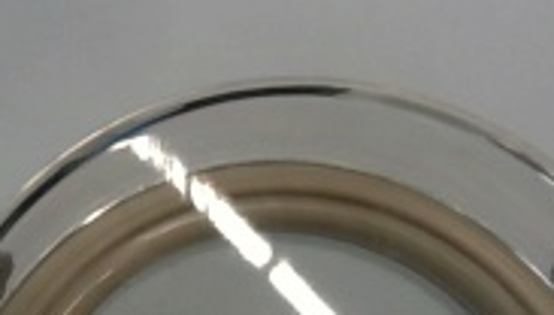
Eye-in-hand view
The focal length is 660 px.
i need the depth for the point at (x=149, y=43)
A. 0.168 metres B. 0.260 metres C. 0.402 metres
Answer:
B. 0.260 metres
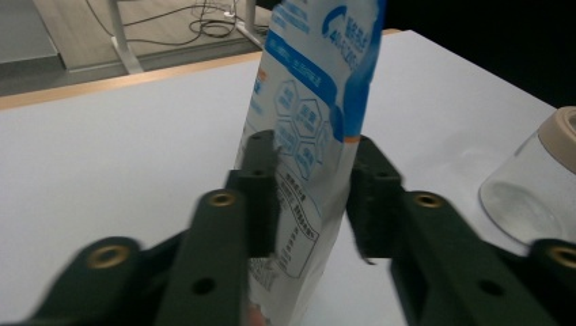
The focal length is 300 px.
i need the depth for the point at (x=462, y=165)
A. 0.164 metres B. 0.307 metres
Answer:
B. 0.307 metres
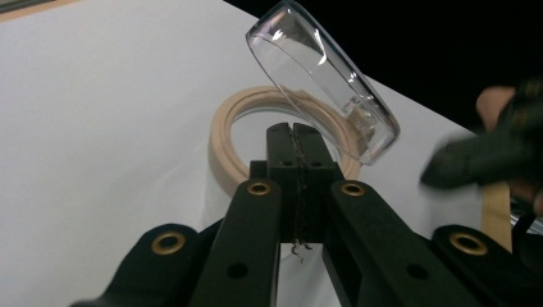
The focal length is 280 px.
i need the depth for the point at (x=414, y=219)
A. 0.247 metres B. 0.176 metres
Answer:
A. 0.247 metres
